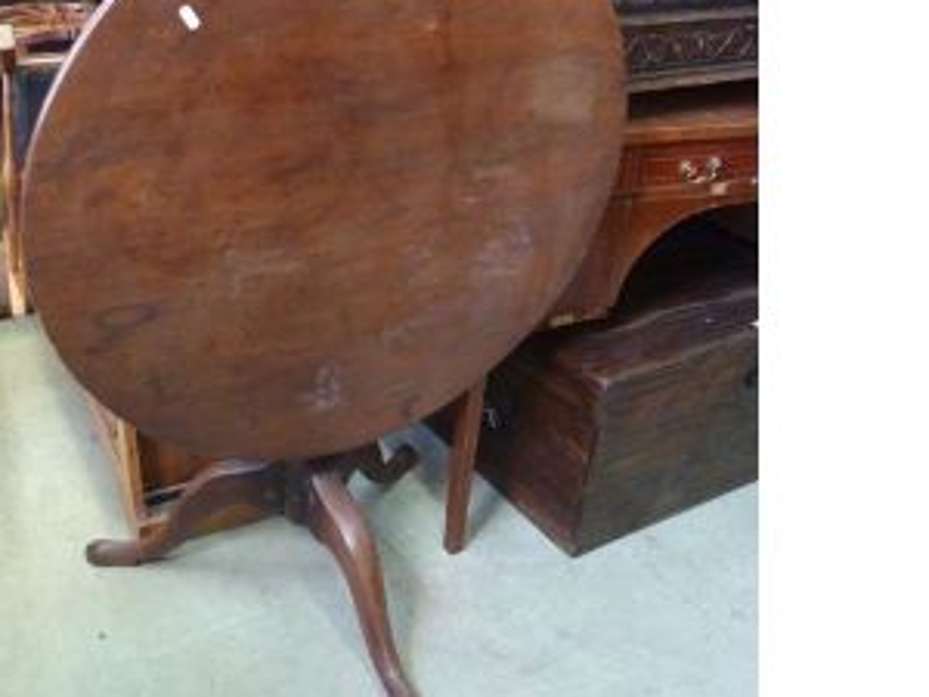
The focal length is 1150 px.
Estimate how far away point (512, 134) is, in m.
1.429
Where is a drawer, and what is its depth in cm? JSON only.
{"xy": [698, 168], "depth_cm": 176.6}
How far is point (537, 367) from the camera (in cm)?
190.7
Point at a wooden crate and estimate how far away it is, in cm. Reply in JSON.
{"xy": [633, 398], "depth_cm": 182.2}
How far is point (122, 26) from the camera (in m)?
1.173
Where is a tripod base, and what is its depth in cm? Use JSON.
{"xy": [323, 521], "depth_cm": 174.0}
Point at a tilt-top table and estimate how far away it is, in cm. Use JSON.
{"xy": [323, 190], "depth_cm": 134.2}
